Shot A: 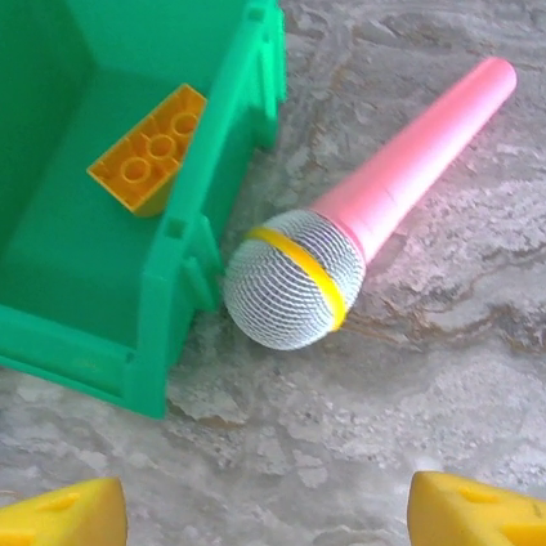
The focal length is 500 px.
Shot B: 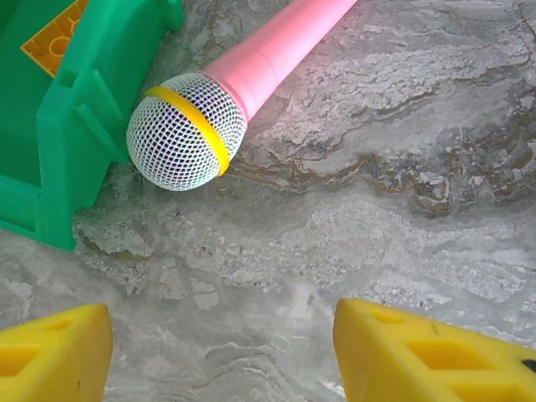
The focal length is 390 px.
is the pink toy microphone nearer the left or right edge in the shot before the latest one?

Right.

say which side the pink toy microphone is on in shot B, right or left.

Left.

